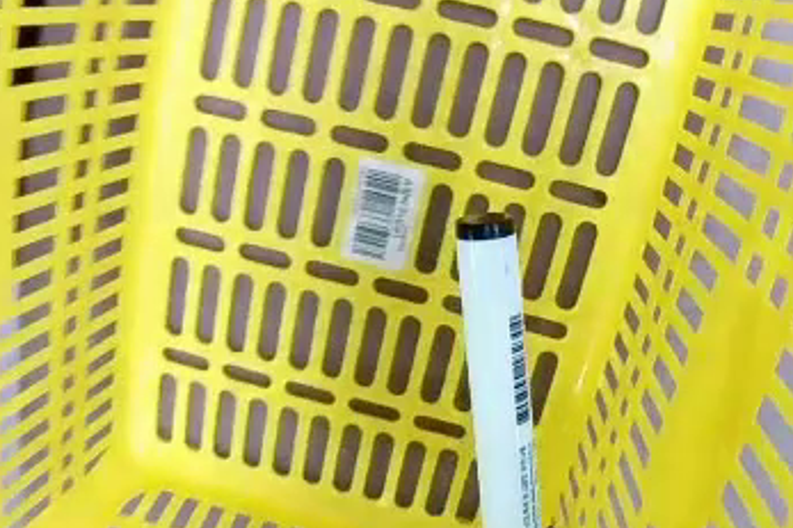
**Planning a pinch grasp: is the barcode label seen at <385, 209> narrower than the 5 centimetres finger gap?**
Yes

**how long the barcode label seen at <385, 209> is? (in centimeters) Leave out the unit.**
3.8

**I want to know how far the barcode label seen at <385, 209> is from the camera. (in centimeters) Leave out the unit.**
30.4

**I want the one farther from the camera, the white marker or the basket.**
basket

